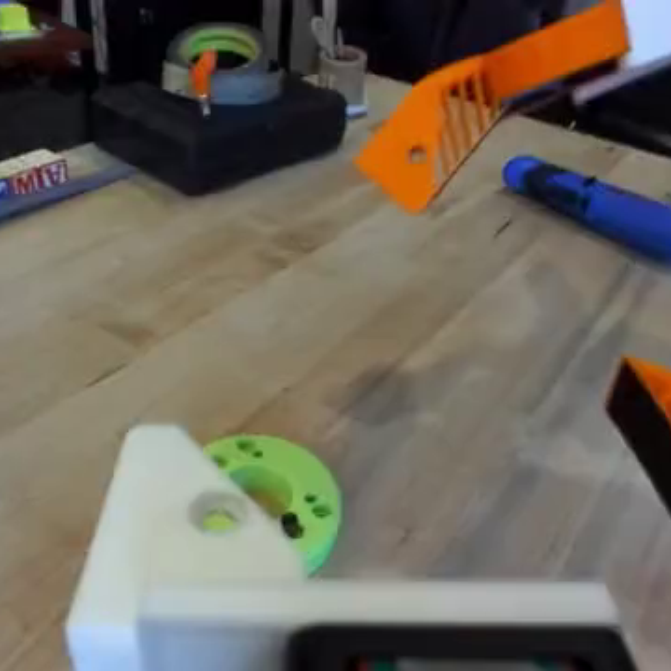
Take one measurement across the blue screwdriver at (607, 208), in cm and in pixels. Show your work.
True size ≈ 4.7 cm
Endpoints: (598, 235), (615, 186)
Apparent size = √((615 − 598)² + (235 − 186)²) = 52 px
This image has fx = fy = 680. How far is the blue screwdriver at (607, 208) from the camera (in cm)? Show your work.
Distance from the camera = focal length × true size ÷ apparent size = 680 × 4.7 ÷ 52 = 61.5 cm
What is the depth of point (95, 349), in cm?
45.3
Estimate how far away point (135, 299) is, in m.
0.506
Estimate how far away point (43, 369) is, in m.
0.433
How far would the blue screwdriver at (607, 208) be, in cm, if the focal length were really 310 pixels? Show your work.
Distance from the camera = focal length × true size ÷ apparent size = 310 × 4.7 ÷ 52 = 28.0 cm
